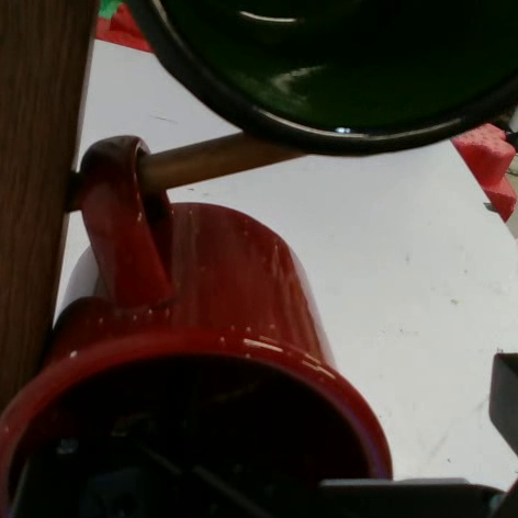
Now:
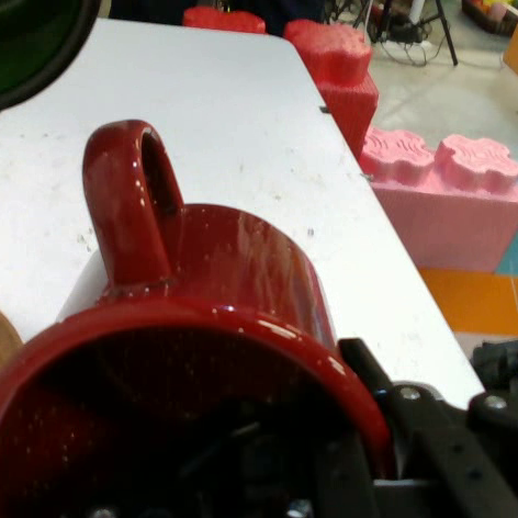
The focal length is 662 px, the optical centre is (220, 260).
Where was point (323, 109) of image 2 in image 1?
[488, 206]
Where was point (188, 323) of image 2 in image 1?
moved
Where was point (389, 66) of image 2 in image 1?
hidden
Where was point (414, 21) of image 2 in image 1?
[514, 130]
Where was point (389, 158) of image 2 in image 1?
hidden
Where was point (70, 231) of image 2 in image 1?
hidden
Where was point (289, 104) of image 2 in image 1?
[450, 196]
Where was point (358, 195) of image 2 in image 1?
out of view
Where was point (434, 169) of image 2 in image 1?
out of view
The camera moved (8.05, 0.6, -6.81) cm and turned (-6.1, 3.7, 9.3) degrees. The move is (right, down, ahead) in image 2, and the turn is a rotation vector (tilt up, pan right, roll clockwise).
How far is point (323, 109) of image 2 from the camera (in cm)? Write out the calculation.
Same point in image 1: (488, 206)
Lens distortion: small
With the camera's turn undone = (488, 206) rotated by (6.1, -3.7, -9.3) degrees = (426, 97)
Disparity in x = 426 − 323 = 103 px
Pixels from centre = 426 − 220 = 206 px
Depth = (focal length × move right − pixels from centre × move ahead) / disparity = (662 × 8.05 − 206 × (-6.81)) / 103 = (5329.1 − (-1402.86)) / 103 = 6731.96 / 103 = 65.4 cm
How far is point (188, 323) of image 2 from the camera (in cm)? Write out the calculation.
Same point in image 1: it moved, so can't triangulate
Estimated depth ≈ 12.1 cm
